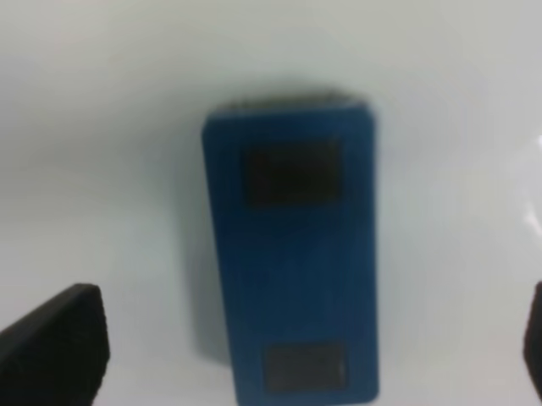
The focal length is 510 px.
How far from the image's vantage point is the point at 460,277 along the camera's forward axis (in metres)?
0.178

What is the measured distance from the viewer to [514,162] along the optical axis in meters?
0.164

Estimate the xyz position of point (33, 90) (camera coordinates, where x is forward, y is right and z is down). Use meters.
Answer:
(0.155, -0.070, -0.033)

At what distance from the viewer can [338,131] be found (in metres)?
0.147

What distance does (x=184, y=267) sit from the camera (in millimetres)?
175

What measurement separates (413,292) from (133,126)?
109 mm

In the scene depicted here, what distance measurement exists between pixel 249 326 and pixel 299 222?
4.0 centimetres

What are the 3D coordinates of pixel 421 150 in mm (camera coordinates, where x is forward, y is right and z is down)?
(166, 48, -16)

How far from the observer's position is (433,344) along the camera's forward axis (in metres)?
0.187

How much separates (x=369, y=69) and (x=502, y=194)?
0.060 m

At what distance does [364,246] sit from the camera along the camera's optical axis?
15.9 centimetres

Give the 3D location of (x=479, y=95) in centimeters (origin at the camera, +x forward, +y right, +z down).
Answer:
(15.9, 6.4, -3.2)

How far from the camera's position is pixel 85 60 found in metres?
0.152

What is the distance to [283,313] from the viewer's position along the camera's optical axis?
0.541ft

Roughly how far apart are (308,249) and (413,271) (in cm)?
4.5

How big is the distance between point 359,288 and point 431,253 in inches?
1.27

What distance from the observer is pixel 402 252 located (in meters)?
0.177

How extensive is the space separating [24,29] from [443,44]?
0.123m
